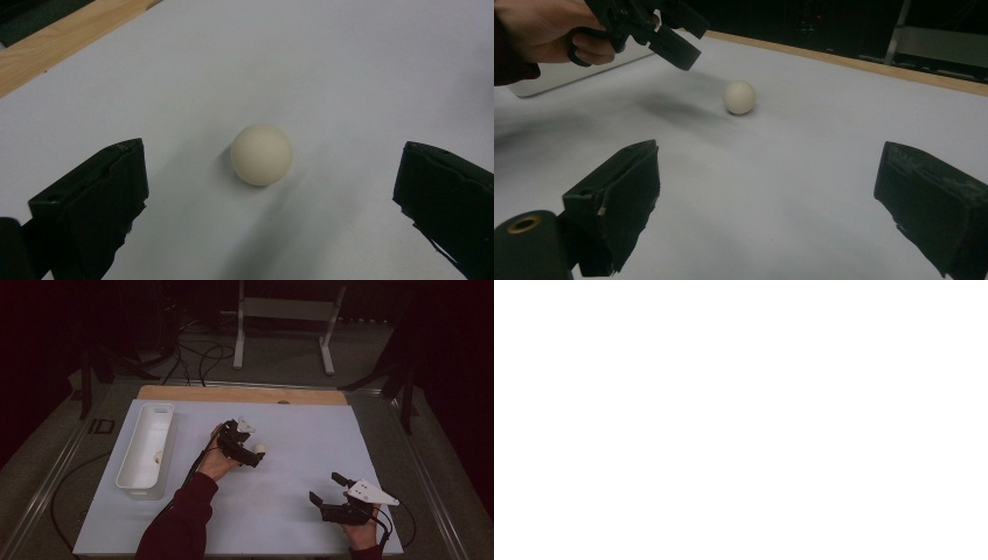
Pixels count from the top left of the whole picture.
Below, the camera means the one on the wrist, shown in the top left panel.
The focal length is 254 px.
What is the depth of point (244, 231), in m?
0.162
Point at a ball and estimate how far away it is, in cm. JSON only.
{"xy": [261, 155], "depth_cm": 15.1}
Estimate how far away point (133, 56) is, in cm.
24.2
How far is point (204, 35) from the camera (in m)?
0.257
